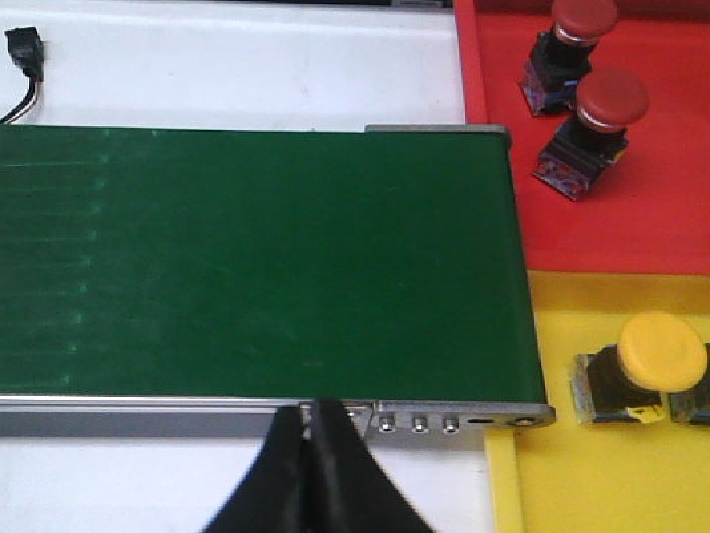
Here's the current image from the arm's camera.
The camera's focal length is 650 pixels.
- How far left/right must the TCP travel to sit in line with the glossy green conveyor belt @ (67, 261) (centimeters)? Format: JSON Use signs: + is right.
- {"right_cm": -11.9}
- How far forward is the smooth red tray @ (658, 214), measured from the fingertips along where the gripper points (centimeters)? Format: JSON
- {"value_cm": 29.9}
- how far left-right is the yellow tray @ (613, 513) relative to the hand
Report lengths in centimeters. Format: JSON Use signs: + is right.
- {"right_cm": 14.8}
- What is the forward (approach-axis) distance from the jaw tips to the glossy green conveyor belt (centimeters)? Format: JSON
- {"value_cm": 19.8}
